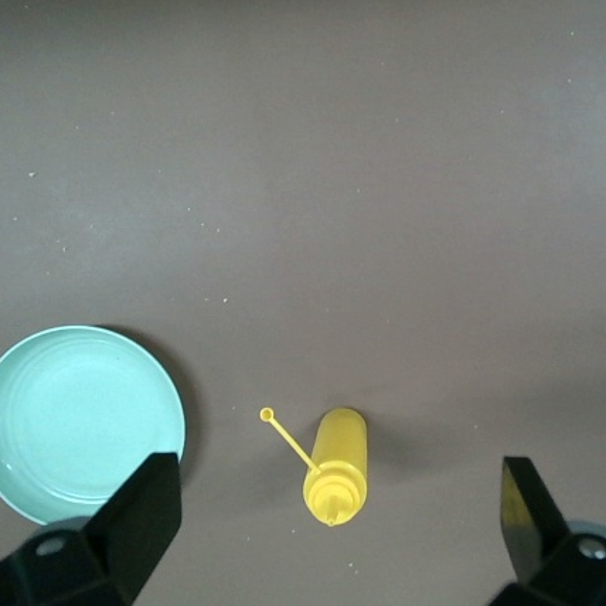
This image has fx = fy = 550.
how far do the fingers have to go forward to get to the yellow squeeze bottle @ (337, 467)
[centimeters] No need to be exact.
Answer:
24 centimetres ahead.
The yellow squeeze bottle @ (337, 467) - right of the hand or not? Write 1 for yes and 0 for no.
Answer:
0
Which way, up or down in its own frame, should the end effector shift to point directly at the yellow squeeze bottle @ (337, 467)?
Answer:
It's down in the gripper's frame.
